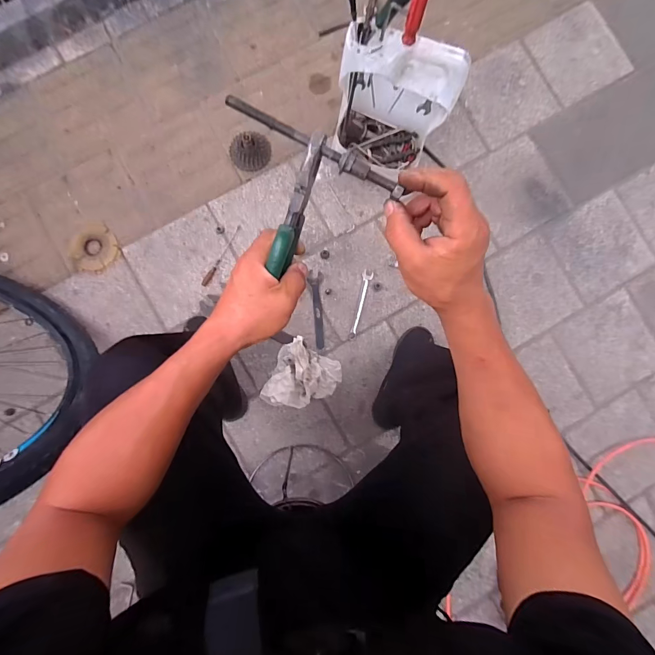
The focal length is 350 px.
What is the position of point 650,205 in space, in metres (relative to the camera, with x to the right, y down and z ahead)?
(0.892, -0.336, 1.004)

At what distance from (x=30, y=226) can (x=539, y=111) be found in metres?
1.391

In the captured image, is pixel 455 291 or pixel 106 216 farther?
pixel 106 216

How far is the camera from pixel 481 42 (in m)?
1.017

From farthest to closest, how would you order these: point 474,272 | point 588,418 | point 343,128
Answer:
point 588,418 > point 343,128 > point 474,272

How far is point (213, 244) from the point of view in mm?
919

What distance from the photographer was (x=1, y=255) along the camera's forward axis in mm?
871

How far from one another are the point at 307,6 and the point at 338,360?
0.963 meters

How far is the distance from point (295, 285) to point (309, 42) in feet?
3.073

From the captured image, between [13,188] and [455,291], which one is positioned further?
[13,188]

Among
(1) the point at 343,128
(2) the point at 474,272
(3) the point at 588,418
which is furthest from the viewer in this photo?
(3) the point at 588,418

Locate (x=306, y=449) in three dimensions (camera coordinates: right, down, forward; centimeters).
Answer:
(-5.4, 31.8, 90.9)

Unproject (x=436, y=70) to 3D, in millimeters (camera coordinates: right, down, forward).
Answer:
(200, -472, 667)

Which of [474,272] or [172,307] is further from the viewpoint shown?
[172,307]

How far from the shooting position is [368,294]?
37.22 inches

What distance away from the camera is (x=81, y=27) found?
3.042 ft

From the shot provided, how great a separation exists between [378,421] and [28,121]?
1.199 metres

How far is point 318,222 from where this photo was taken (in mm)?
955

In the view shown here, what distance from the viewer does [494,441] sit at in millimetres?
370

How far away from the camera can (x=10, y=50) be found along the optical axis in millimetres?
904

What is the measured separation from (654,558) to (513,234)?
3.093 feet

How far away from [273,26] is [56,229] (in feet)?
2.584

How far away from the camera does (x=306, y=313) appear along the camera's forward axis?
0.933m
